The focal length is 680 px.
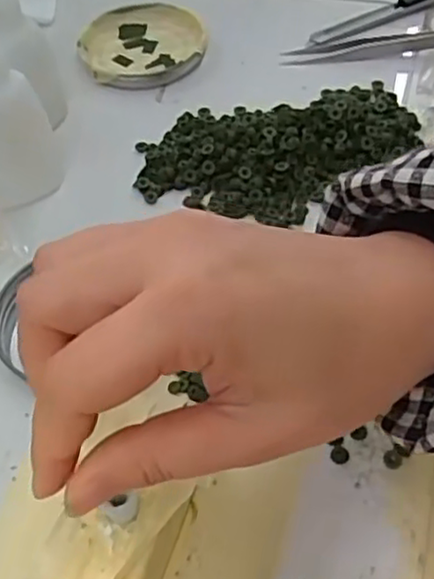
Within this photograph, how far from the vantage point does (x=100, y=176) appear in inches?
15.04

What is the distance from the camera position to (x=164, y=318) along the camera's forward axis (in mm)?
168

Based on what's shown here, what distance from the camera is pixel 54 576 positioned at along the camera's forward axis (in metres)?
0.209

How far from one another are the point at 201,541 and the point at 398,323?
0.118 metres

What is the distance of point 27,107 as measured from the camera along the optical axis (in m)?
0.339

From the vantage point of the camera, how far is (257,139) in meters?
0.367

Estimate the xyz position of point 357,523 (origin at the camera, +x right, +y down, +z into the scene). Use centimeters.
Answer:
(5.3, 8.9, 25.2)

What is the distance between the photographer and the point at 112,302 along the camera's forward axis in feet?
0.608

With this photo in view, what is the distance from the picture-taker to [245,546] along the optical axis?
0.247 meters

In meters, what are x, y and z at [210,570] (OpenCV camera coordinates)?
(-0.002, 0.104, 0.241)

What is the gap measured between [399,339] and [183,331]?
63mm

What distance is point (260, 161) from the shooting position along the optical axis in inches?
14.15

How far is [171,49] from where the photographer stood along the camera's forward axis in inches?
17.63

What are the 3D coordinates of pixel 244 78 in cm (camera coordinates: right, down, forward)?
(1.7, -13.3, 44.9)
